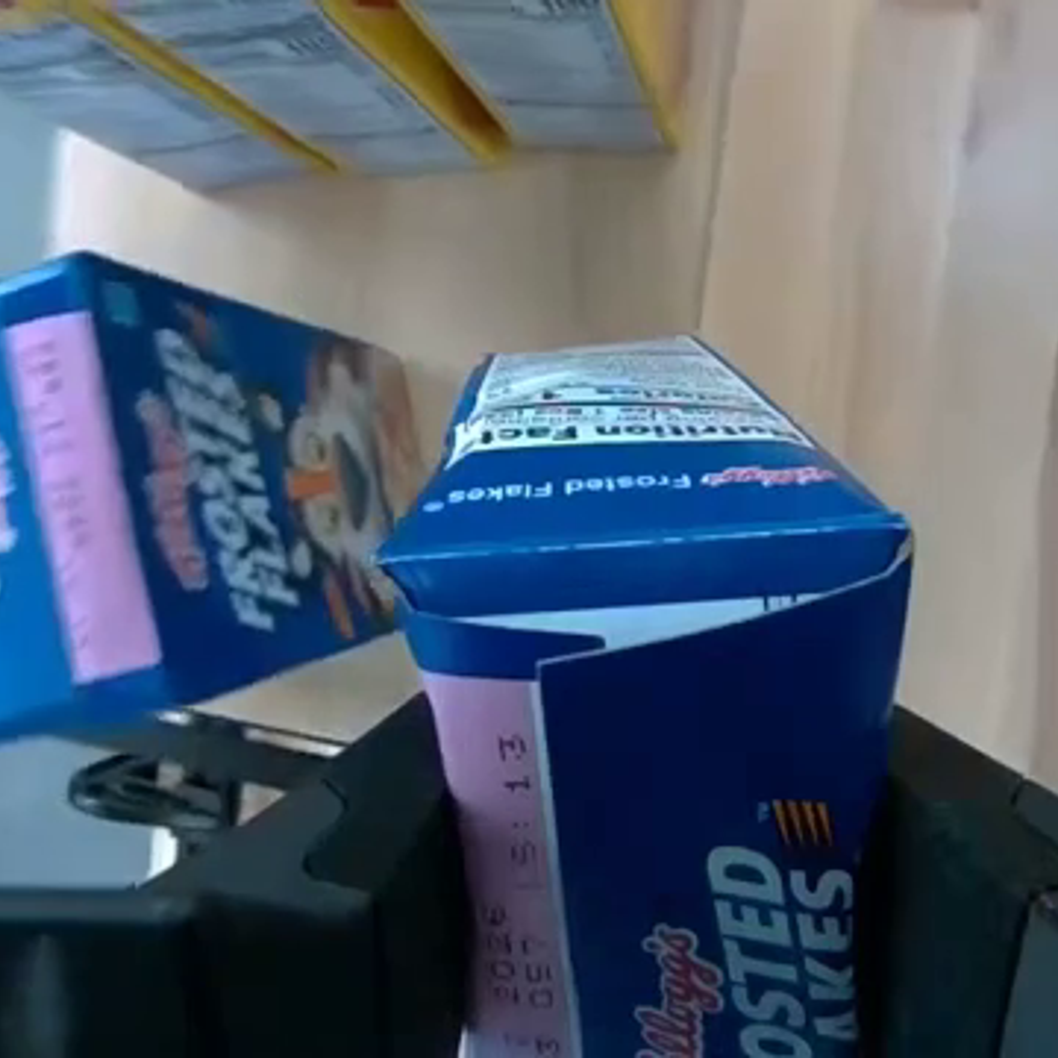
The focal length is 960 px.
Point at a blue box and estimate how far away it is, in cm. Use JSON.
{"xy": [648, 559], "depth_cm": 6.8}
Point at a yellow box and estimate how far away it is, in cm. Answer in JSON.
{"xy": [568, 63], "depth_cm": 19.0}
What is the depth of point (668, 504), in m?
0.073
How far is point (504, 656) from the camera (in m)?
0.069
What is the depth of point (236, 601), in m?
0.162
